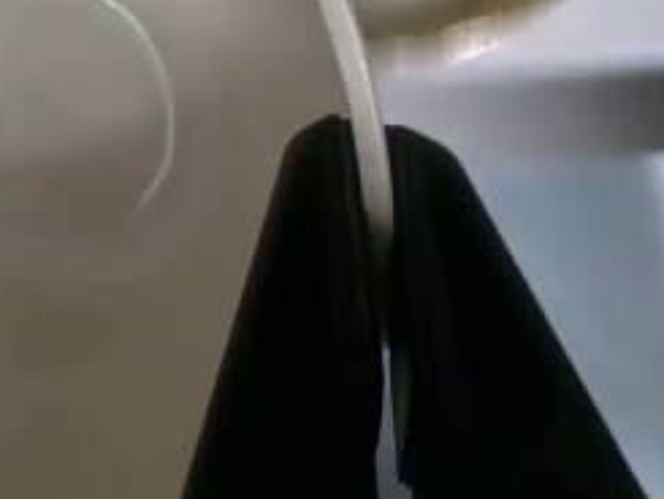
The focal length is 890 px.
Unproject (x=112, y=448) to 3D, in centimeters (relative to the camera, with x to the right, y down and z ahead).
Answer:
(-4.1, 3.7, 16.9)

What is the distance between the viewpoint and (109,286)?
7.43 inches

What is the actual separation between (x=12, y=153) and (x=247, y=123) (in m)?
0.056

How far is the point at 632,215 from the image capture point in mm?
617

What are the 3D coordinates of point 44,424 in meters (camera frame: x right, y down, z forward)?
(-0.057, 0.034, 0.178)

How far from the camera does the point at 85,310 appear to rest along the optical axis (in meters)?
0.189

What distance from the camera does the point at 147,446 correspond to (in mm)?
166

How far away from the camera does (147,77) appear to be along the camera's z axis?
7.13 inches

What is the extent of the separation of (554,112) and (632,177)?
5.51 inches

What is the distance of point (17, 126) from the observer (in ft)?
0.612

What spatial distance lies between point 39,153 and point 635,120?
0.390 metres

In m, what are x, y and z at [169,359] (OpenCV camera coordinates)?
(-0.032, 0.021, 0.175)

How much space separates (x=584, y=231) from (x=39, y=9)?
1.645 feet

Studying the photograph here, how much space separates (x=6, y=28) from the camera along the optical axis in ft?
0.594

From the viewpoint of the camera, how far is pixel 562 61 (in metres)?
0.221

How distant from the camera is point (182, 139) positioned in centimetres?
18.3
